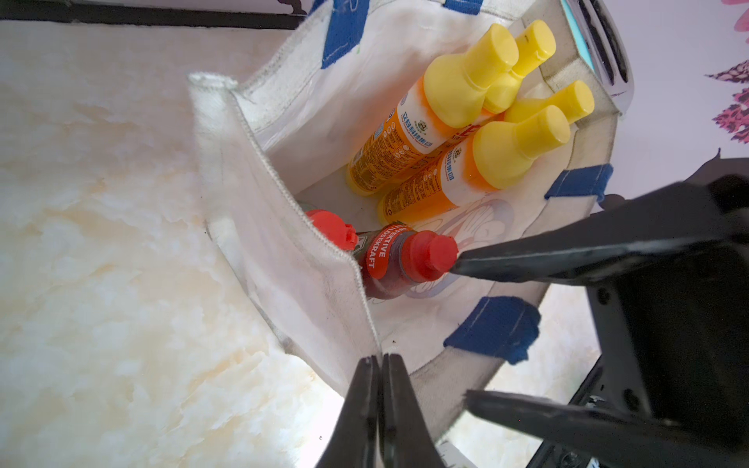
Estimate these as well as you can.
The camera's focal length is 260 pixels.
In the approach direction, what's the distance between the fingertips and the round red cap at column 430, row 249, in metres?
0.071 metres

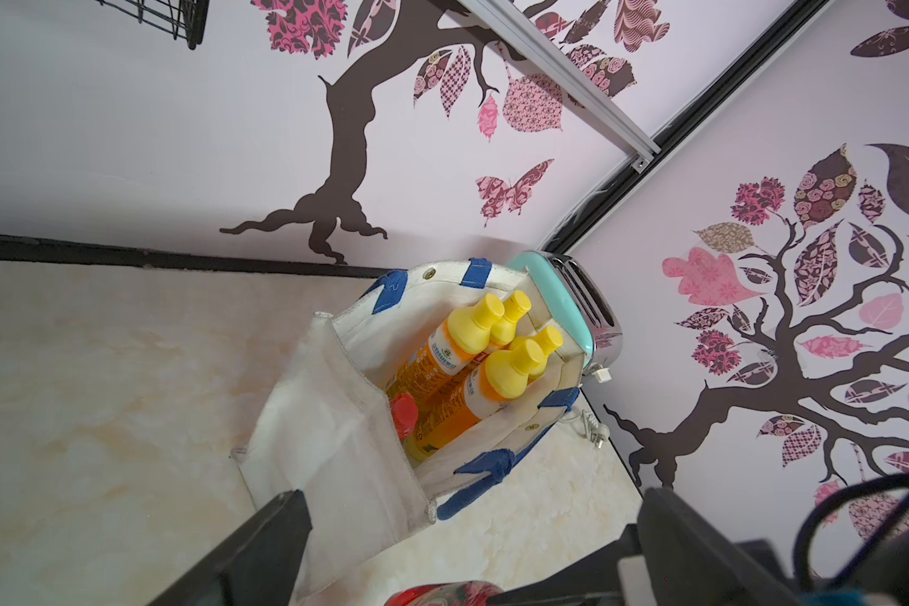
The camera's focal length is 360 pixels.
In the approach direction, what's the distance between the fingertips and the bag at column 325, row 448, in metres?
0.143 metres

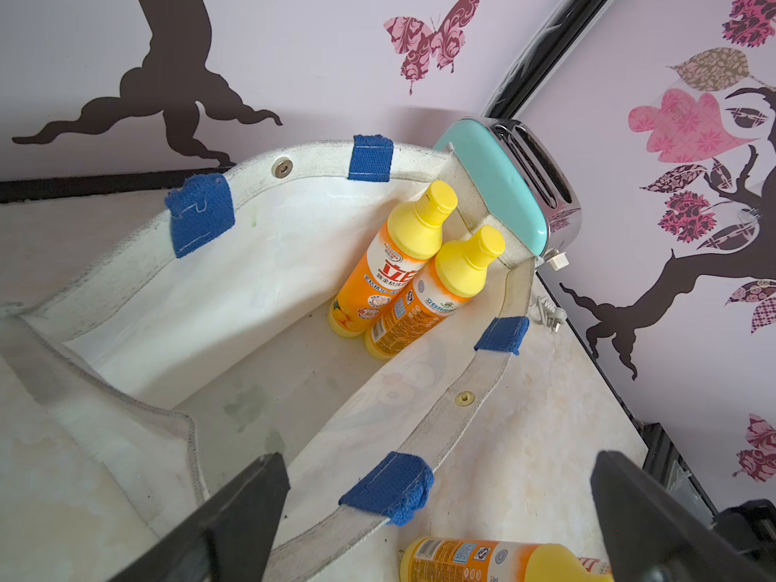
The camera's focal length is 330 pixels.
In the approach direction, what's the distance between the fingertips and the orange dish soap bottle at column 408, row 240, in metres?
0.215 metres

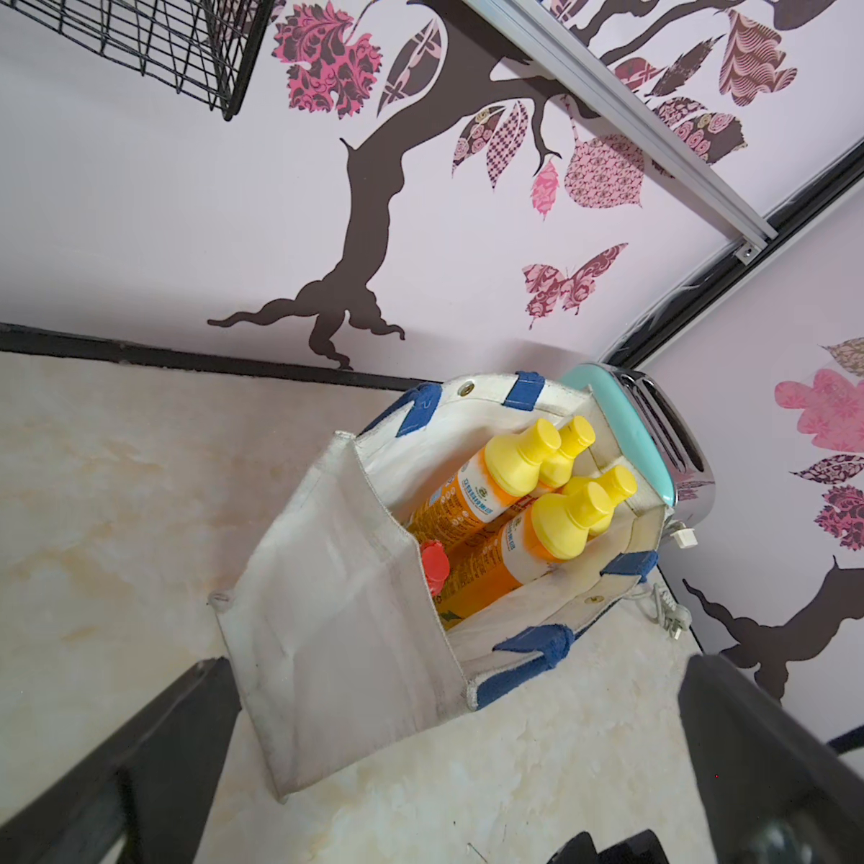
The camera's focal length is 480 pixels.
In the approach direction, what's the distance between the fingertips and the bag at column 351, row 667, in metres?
0.135 metres

